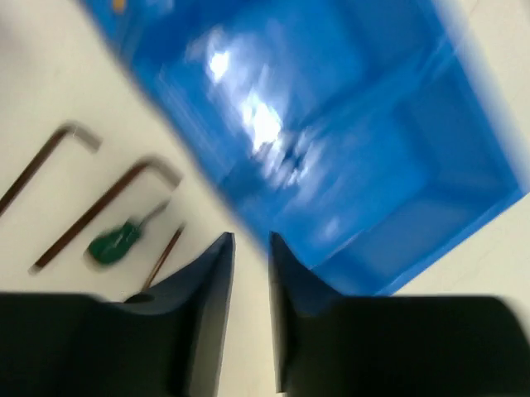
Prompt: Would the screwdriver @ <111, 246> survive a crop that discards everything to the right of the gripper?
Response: yes

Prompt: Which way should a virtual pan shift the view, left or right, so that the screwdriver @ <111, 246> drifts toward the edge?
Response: right

